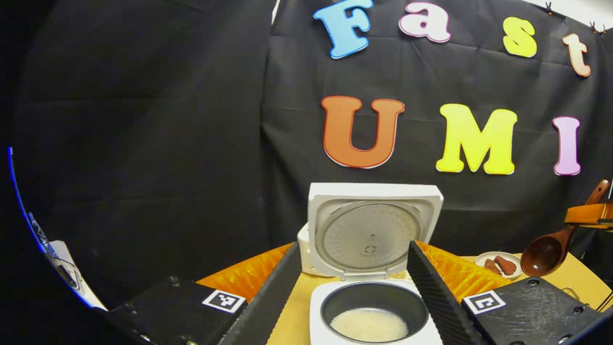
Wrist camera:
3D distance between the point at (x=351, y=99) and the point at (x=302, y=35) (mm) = 405
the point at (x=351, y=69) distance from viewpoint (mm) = 815
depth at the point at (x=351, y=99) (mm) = 837
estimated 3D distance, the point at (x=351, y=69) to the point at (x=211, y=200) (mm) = 780
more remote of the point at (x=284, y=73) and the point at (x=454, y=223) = point at (x=284, y=73)
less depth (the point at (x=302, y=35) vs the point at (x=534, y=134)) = point at (x=534, y=134)
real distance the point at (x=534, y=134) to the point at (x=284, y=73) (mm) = 1094
